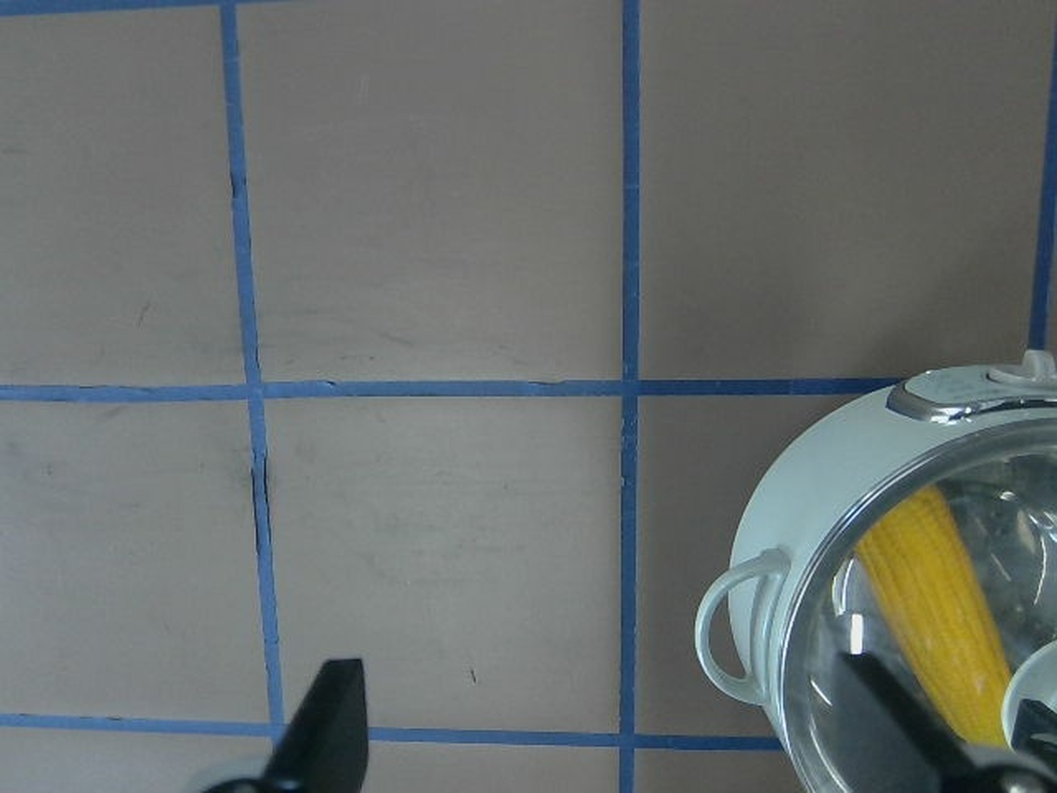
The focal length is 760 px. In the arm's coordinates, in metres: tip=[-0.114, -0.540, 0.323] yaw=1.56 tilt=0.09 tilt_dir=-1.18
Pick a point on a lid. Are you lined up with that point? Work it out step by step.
Lid: pixel (922, 623)
Where the gripper would land: (594, 419)
Gap right in the picture ≈ 0.166 m
Gap up in the picture ≈ -0.090 m
Picture right, in the arm's axes = (cos(yaw), sin(yaw)) = (cos(1.56), sin(1.56)) = (0.011, 1.000)
Picture up, in the arm's axes = (-sin(yaw), cos(yaw)) = (-1.000, 0.011)
Move = gap right × picture right + gap up × picture up = 0.166 × (0.011, 1.000) + (-0.090) × (-1.000, 0.011) = (0.092, 0.165) m
Goal = tip + move = (-0.114, -0.540) + (0.092, 0.165) = (-0.022, -0.375) m
Length of the move = √(0.092² + 0.165²) = 0.189 m
Lined up (within 0.02 m)? 0.189 ≥ 0.02, so no
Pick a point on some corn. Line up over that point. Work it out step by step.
Corn: pixel (915, 560)
Where the gripper would land: (594, 419)
Gap right in the picture ≈ 0.159 m
Gap up in the picture ≈ -0.055 m
Picture right, in the arm's axes = (cos(yaw), sin(yaw)) = (cos(1.56), sin(1.56)) = (0.011, 1.000)
Picture up, in the arm's axes = (-sin(yaw), cos(yaw)) = (-1.000, 0.011)
Move = gap right × picture right + gap up × picture up = 0.159 × (0.011, 1.000) + (-0.055) × (-1.000, 0.011) = (0.057, 0.158) m
Goal = tip + move = (-0.114, -0.540) + (0.057, 0.158) = (-0.057, -0.382) m
Length of the move = √(0.057² + 0.158²) = 0.168 m
Lined up before moving (within 0.02 m)? 0.168 ≥ 0.02, so no
